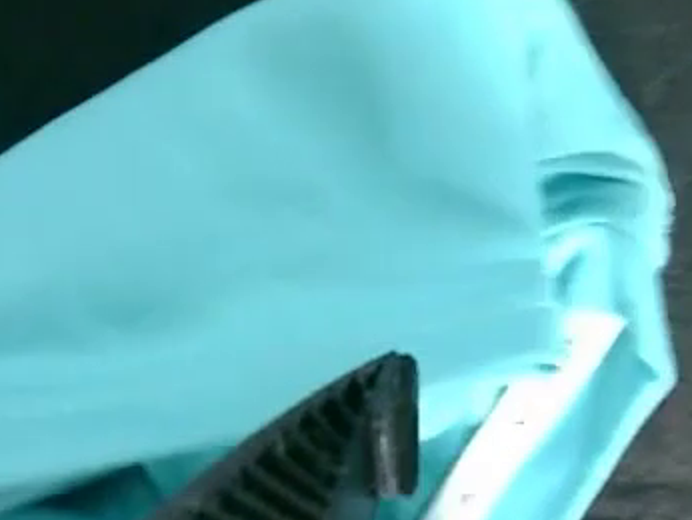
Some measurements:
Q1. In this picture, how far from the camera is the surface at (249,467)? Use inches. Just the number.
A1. 4.0

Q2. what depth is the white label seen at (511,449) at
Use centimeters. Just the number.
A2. 16.7

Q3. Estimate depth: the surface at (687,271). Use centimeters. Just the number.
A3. 17.2

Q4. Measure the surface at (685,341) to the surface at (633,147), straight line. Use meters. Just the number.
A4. 0.041

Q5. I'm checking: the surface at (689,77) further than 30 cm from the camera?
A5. no

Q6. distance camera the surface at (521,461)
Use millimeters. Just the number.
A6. 168

